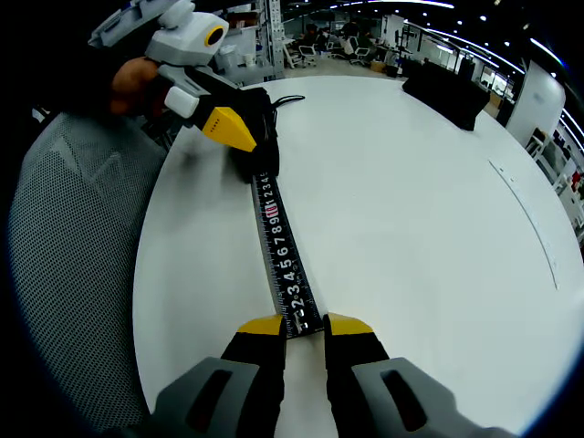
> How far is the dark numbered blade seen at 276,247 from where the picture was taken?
around 14.5 cm
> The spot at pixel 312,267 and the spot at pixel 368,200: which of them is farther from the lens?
the spot at pixel 368,200
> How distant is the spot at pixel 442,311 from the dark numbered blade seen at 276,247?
around 15.0 cm
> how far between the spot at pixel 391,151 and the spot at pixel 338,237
around 15.4 cm
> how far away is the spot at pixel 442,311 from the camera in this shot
around 11.7 cm
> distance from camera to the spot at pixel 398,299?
around 12.8 cm
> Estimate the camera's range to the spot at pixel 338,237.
around 16.0 cm
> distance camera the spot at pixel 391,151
around 22.5 cm
